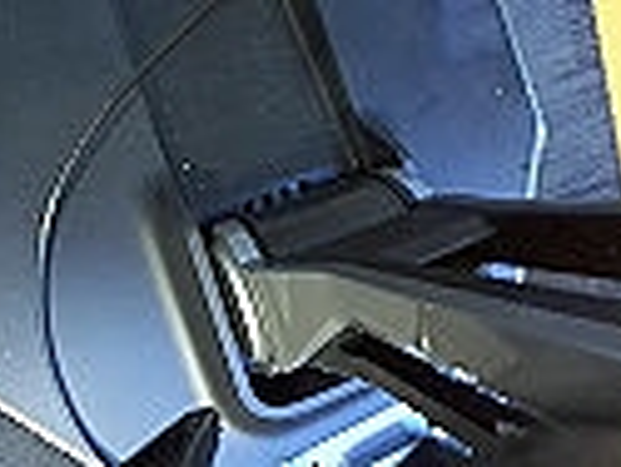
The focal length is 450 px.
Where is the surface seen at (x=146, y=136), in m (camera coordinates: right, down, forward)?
(-0.143, -0.084, 0.378)

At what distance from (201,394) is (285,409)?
0.074 m

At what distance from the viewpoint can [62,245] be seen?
34.7cm

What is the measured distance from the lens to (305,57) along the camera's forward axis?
479 millimetres

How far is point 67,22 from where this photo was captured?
363 millimetres

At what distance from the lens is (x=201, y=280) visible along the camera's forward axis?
349 mm

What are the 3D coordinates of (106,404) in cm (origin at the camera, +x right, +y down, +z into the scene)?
(-16.7, 14.1, 34.8)

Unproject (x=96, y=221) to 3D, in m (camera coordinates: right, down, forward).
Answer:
(-0.178, -0.010, 0.358)

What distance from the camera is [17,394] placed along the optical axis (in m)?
0.326

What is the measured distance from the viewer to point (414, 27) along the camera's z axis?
1.617 ft

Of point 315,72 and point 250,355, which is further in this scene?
point 315,72

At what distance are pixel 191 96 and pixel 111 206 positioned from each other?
138 mm

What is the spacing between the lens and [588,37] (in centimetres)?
102.5

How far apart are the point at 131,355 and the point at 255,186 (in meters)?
0.193

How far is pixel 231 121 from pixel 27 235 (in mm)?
211

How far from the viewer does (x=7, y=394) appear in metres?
0.323

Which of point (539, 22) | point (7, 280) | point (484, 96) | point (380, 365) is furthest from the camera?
point (539, 22)

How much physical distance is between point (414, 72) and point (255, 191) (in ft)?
0.709

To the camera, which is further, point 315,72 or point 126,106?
point 315,72

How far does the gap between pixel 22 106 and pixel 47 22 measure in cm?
7.6

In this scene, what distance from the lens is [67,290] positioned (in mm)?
345

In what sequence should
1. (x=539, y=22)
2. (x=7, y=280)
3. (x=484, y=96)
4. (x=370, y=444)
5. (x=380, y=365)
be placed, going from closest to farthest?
(x=380, y=365) → (x=7, y=280) → (x=370, y=444) → (x=484, y=96) → (x=539, y=22)

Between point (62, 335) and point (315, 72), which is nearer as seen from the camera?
point (62, 335)
